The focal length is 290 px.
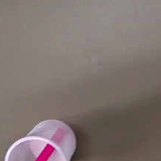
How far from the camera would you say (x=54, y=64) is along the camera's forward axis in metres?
0.48

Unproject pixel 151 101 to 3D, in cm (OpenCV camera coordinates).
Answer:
(11.8, 3.6, 46.9)

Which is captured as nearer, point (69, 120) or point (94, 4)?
point (94, 4)

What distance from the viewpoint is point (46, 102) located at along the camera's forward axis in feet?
1.62

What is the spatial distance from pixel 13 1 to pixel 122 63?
19.8 centimetres

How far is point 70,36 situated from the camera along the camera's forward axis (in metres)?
0.47

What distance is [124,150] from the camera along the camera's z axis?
1.608 feet

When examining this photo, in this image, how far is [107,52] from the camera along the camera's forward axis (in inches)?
18.34

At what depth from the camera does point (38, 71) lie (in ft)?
1.60

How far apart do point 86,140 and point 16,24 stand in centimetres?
22.3

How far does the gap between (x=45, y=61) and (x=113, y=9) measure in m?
0.14

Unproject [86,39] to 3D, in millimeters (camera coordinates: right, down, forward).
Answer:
(11, -65, 468)

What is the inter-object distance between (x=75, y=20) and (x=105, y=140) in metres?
0.21

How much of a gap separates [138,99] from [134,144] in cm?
8.1

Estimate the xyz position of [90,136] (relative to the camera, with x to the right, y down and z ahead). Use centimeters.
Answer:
(1.7, 9.7, 49.4)

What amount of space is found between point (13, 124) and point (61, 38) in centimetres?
17.0

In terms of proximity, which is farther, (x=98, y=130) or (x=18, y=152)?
(x=98, y=130)

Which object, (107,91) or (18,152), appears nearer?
(18,152)

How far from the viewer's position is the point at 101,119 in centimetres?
48.6

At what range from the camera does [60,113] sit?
495 mm

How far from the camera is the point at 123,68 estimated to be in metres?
0.47
